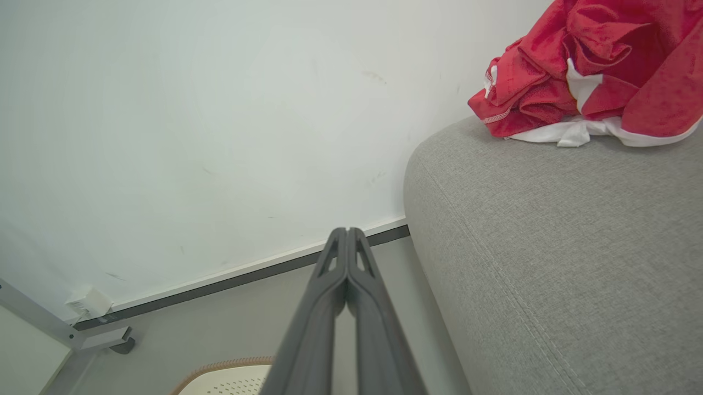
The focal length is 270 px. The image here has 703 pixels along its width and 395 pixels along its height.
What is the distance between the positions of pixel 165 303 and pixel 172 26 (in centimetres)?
80.4

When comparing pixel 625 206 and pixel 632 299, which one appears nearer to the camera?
pixel 632 299

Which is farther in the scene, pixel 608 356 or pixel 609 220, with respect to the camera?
pixel 609 220

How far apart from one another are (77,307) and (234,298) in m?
0.505

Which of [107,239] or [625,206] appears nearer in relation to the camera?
[625,206]

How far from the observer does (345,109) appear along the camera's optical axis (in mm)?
564

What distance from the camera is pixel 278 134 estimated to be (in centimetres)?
58.6

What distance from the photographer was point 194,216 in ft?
2.269

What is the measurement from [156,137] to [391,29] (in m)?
0.536

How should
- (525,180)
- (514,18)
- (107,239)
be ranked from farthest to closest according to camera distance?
1. (107,239)
2. (514,18)
3. (525,180)

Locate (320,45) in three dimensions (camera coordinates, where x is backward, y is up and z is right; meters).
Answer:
(-0.495, 0.327, -0.055)

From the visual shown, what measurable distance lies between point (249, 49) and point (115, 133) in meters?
0.355

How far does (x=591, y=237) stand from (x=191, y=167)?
0.710 metres

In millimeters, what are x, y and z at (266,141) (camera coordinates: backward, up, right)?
(-593, 173, -186)

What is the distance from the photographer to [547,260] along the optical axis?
21.0cm

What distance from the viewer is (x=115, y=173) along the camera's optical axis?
0.613 m

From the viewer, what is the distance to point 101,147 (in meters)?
0.575

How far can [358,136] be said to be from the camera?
599 mm

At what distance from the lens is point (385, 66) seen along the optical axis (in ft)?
1.709

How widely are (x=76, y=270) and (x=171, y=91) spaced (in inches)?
26.76

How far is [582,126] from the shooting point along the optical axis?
0.829ft

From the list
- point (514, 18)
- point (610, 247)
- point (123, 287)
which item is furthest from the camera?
point (123, 287)

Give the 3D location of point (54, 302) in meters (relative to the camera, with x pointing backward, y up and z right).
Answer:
(-0.847, -0.284, -1.001)
